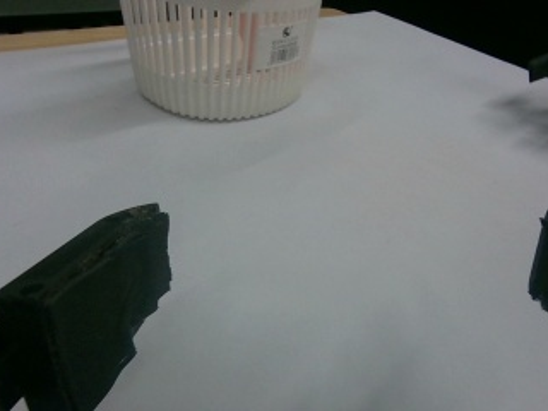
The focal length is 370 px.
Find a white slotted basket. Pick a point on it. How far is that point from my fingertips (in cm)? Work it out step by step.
Where the fingertips would meet: pixel (345, 230), depth: about 11.4 cm
White slotted basket: pixel (218, 50), depth: about 25.4 cm
Forward = object depth - fingertip depth = 25.4 - 11.4 = 14.0 cm
Right of the fingertips: about -7.5 cm
Down from the fingertips: about -11.4 cm
Total distance = sqrt(forward^2 + right^2 + down^2) = sqrt(14.0^2 + (-7.5)^2 + (-11.4)^2) = 19.6 cm
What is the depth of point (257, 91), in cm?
28.8
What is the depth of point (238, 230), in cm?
21.0
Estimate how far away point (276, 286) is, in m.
0.19
